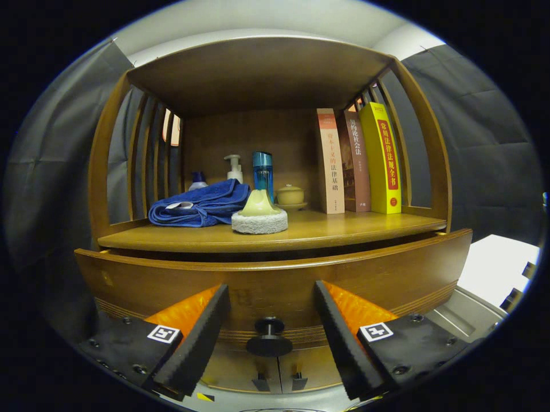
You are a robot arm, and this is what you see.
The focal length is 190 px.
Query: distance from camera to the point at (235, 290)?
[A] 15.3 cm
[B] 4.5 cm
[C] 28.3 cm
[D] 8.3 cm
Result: [A] 15.3 cm
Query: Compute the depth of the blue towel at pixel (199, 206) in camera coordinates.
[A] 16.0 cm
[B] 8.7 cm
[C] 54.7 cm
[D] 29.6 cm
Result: [D] 29.6 cm
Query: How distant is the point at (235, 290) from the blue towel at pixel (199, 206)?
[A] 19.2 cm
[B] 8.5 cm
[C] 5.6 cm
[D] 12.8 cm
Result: [A] 19.2 cm
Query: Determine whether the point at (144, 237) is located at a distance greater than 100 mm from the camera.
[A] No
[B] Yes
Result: [B] Yes
